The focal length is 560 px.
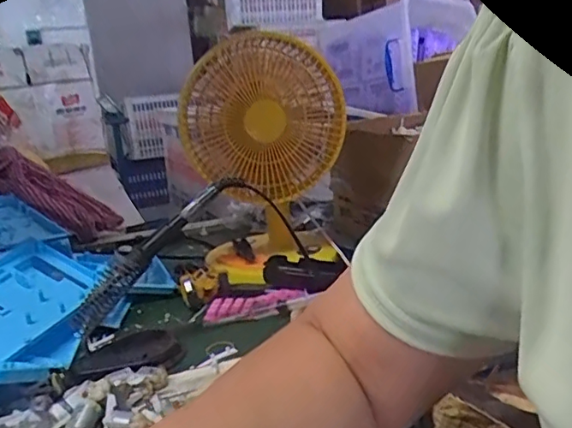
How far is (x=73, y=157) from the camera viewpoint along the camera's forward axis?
1.91 metres

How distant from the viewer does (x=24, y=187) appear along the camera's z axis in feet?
3.28

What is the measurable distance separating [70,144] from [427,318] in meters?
1.82

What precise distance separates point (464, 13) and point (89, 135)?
1541 millimetres

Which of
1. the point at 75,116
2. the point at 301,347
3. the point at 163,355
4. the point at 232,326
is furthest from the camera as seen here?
the point at 75,116

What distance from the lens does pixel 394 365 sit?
0.32 m

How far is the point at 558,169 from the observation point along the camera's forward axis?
235 mm

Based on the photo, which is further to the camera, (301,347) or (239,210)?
(239,210)

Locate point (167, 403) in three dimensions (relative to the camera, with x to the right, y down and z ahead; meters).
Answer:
(-0.102, 0.164, 0.485)

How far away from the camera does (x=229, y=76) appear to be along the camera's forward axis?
0.73 meters

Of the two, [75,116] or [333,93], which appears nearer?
[333,93]

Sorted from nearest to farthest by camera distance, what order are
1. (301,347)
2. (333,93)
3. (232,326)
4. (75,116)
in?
(301,347), (232,326), (333,93), (75,116)

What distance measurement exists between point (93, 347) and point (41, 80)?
4.998 feet

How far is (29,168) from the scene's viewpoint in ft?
3.40

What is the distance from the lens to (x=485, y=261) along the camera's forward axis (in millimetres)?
259

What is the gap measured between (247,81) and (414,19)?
1383 mm

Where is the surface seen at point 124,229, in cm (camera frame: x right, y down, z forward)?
(-31.4, 3.1, 109.2)

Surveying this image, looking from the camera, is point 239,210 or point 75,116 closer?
point 239,210

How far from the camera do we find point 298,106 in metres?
0.75

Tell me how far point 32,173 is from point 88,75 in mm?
1195

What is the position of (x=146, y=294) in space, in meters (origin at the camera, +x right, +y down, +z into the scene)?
(-0.181, 0.105, 0.730)

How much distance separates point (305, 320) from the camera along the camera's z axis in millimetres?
351

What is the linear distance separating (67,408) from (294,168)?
0.43m
